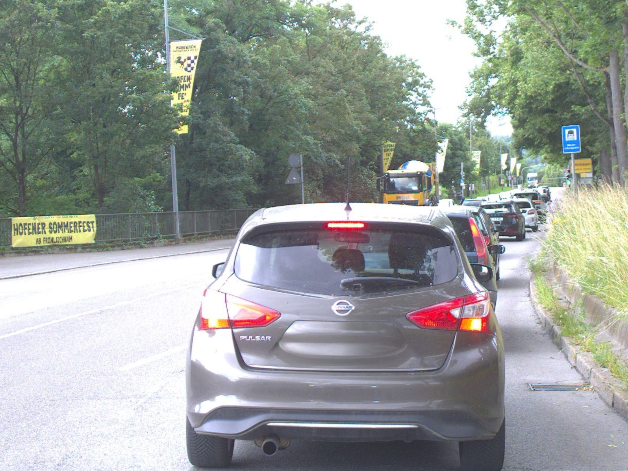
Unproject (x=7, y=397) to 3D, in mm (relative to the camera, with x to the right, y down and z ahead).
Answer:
(-2418, 1267, 10621)

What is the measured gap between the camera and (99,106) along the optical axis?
46.8 metres

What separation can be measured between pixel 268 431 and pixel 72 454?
1.88 meters

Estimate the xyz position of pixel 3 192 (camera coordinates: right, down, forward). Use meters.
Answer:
(-10.13, -1.39, 43.85)

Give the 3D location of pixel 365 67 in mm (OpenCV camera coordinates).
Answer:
(3033, -9820, 79435)

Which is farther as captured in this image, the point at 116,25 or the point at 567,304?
the point at 116,25

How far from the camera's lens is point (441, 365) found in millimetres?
7019

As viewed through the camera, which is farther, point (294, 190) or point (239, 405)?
point (294, 190)

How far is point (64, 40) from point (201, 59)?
20.9ft

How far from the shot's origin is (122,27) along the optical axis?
47.7 m

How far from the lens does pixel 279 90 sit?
2397 inches

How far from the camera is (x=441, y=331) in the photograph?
7.04m

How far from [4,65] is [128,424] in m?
36.1

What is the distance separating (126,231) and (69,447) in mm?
38456

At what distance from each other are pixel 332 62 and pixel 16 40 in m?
27.9

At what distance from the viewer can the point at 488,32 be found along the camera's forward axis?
41721mm

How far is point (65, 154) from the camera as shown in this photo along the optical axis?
178 ft

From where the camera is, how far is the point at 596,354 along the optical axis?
12.5 m

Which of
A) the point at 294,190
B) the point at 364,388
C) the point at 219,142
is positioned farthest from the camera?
the point at 294,190

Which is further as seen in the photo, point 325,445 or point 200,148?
point 200,148

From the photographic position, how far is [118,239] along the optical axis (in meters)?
44.9

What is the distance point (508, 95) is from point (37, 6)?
22.3 metres

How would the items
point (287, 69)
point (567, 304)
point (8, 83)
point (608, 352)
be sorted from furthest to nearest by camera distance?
point (287, 69) → point (8, 83) → point (567, 304) → point (608, 352)
